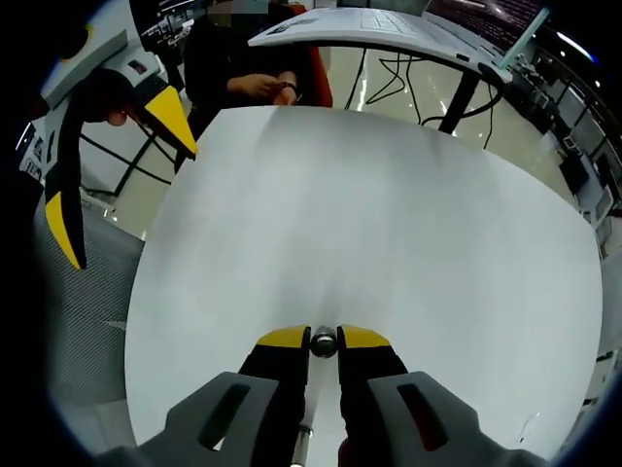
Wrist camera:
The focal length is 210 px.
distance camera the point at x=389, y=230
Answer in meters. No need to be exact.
Depth: 0.19m.
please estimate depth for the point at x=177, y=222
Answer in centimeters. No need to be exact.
Roughly 20cm.
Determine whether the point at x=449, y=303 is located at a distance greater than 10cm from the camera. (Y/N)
Y
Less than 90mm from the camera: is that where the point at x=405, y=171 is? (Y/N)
N
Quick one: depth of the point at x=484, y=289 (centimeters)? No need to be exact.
Roughly 16cm from the viewpoint.
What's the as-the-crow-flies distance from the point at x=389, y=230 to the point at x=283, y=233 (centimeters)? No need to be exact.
Approximately 10cm.
